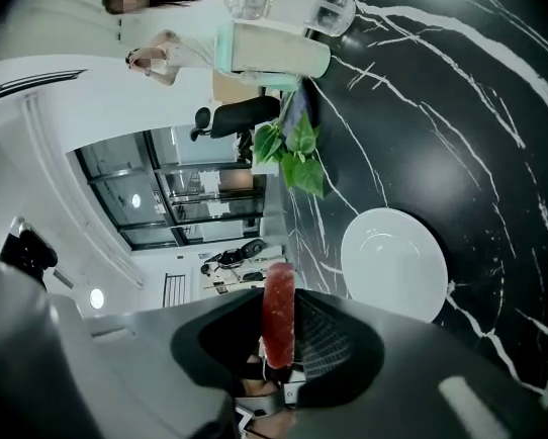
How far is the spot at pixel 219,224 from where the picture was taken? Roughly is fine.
~4.5 m.
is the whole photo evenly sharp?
no, the gripper parts close to the camera look blurry while the counter is clearer.
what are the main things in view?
a white plate, a reddish piece of food, green leaves, a dark marbled counter, a gripper and windows
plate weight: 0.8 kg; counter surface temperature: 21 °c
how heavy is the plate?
the plate weighs 0.8 kg.
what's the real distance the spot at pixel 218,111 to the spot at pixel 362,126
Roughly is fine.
~1.3 m.
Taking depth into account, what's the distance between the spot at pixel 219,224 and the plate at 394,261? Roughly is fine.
~4.7 m.
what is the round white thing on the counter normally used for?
it's a plate, normally used for serving or holding food.
